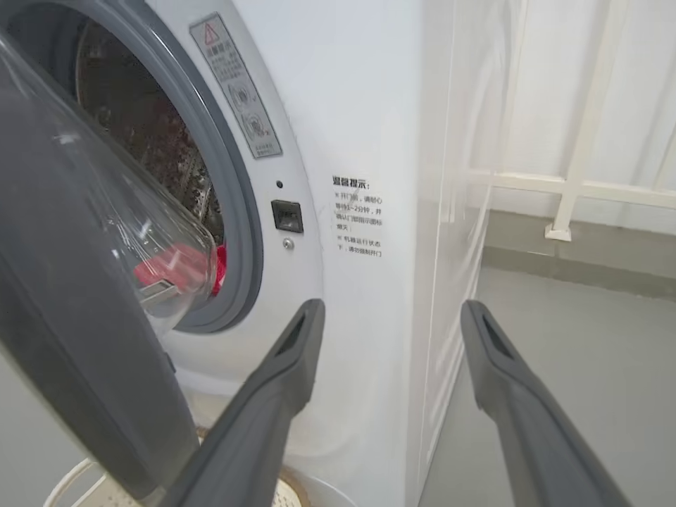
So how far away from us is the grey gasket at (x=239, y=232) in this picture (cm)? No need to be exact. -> Approximately 27 cm.
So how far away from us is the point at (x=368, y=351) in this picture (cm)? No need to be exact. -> Approximately 24 cm.
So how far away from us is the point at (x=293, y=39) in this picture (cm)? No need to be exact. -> Approximately 16 cm.
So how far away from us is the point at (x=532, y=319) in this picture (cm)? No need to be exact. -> Approximately 76 cm.
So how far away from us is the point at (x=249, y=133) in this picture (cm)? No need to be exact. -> Approximately 22 cm.
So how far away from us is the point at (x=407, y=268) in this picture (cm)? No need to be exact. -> Approximately 19 cm.
